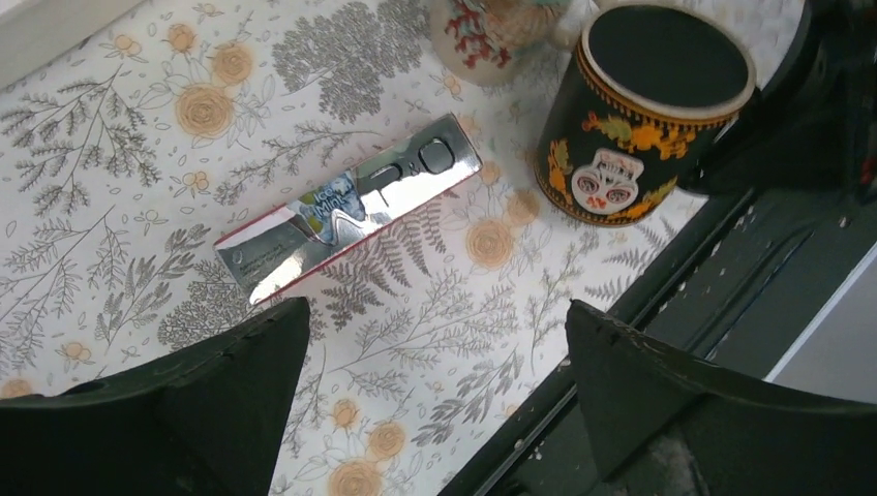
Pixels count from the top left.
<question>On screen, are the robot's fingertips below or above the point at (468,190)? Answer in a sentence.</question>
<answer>The robot's fingertips appear below the point at (468,190) in the picture.</answer>
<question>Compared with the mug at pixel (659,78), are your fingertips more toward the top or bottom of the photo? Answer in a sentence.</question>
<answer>The fingertips are nearer the bottom of the photo than the mug at pixel (659,78).</answer>
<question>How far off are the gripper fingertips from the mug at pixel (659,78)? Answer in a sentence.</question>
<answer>The mug at pixel (659,78) sits 0.195 m from the gripper's fingertips.</answer>
